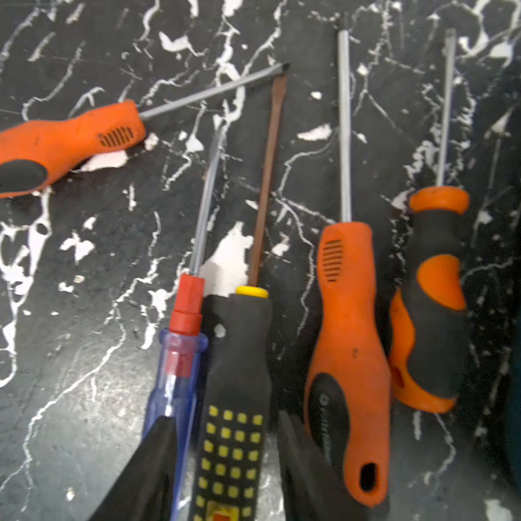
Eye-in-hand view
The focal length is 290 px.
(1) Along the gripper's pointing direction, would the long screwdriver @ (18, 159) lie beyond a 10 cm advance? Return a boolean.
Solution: False
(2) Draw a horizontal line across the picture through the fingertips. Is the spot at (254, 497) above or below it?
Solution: Below.
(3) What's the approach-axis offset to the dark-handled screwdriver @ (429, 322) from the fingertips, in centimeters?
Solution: About 2.5 cm.
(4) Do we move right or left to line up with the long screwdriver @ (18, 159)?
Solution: Left.
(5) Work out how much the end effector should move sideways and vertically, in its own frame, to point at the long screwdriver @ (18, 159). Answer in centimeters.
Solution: Left 9.2 cm, then up 6.9 cm.
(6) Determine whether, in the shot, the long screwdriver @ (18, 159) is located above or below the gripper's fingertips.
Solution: Above.
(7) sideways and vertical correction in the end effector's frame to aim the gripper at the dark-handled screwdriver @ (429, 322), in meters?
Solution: Right 0.074 m, then up 0.022 m.
